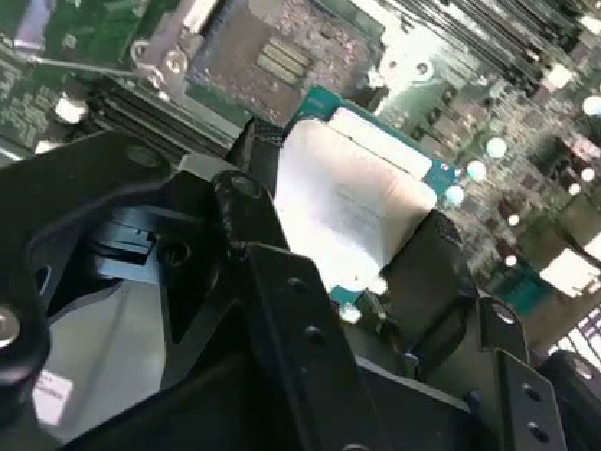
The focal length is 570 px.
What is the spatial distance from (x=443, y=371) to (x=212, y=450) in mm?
63

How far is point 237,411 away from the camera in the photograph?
0.242 feet

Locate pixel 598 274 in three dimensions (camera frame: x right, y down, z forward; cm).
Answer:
(12.9, 2.1, 24.4)

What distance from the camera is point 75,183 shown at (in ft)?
0.303

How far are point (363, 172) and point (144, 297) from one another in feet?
0.380

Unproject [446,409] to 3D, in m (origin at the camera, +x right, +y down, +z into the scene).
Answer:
(0.024, 0.030, 0.092)

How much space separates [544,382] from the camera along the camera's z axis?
0.101 meters

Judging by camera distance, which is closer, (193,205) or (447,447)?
(447,447)

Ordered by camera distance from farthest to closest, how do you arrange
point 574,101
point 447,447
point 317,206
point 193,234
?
1. point 574,101
2. point 317,206
3. point 193,234
4. point 447,447

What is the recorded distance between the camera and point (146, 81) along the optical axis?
8.93 inches

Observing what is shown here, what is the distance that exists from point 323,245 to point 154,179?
63 millimetres

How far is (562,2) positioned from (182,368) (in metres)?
0.199

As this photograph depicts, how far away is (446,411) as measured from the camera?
9.2 centimetres

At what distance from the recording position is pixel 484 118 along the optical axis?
239 mm

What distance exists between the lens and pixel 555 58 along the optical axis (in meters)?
0.212

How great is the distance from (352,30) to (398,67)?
0.075ft

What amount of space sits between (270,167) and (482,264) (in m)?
0.175

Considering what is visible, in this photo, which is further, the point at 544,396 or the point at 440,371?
the point at 440,371

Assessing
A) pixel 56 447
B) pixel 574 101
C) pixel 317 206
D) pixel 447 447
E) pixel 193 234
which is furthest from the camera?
pixel 574 101

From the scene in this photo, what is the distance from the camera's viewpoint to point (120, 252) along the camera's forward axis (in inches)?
4.15

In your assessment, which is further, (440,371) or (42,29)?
(42,29)

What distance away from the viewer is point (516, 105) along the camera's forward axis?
237 millimetres

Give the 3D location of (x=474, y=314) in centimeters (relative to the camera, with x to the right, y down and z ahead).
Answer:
(3.7, 1.9, 12.2)
